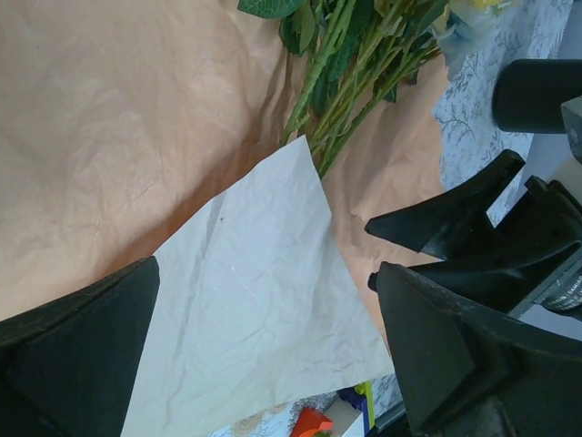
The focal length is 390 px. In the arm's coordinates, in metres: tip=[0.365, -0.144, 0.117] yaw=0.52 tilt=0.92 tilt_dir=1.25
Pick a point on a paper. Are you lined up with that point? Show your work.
Paper: pixel (262, 340)
Spot straight below the gripper: (141, 214)
Gap right in the image ≈ 0.083 m
Gap up in the image ≈ -0.118 m
Image right, in the arm's axes = (cos(yaw), sin(yaw)) = (cos(0.52), sin(0.52)) = (0.868, 0.497)
Image up, in the arm's axes = (-sin(yaw), cos(yaw)) = (-0.497, 0.868)
Move = gap right · image right + gap up · image up = 0.083 · (0.868, 0.497) + (-0.118) · (-0.497, 0.868) = (0.131, -0.061) m
New position = tip + move = (0.365, -0.144) + (0.131, -0.061) = (0.496, -0.205) m
Length of the move = √(0.131² + (-0.061)²) = 0.145 m
Lined up (within 0.02 m)? 0.145 ≥ 0.02, so no
